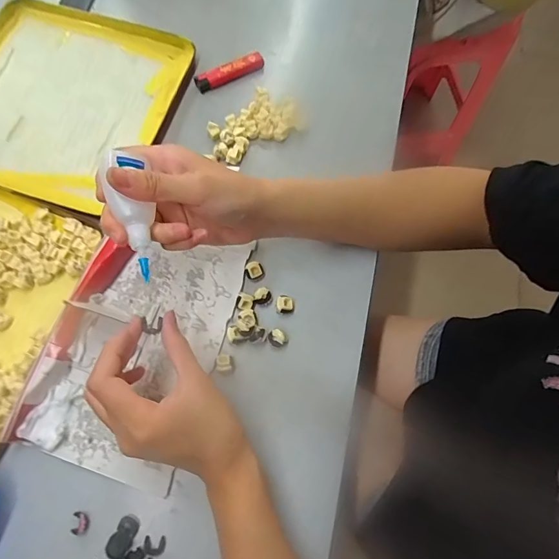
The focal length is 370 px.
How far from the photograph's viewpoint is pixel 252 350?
32.5cm

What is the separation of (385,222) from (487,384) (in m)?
0.384

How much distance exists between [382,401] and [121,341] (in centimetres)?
34.1

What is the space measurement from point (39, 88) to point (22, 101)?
2.5 cm

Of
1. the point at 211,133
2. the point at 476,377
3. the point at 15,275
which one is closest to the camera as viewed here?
the point at 15,275

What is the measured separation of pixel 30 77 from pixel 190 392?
415mm

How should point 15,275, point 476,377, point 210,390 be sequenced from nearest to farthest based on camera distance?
point 210,390 < point 15,275 < point 476,377

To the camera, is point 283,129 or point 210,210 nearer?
point 210,210

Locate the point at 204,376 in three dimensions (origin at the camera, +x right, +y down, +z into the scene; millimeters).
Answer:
(-53, 69, 252)

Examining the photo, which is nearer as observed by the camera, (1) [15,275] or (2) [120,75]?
(1) [15,275]

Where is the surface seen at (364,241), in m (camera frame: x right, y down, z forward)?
(0.074, -0.032, 0.346)

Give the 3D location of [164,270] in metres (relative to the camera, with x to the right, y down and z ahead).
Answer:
(-0.108, -0.007, 0.341)

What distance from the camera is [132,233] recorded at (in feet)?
0.803

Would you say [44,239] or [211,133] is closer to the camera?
[44,239]

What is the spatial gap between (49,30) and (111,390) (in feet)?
1.499

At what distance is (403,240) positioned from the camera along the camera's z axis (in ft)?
1.163

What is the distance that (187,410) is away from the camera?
0.225 m

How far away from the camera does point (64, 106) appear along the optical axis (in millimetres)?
409

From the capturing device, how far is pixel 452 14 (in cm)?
78.5

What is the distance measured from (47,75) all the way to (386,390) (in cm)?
54.4

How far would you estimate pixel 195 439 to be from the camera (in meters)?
0.223

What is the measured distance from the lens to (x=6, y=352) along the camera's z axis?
0.303m

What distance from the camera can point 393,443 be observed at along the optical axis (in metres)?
0.435
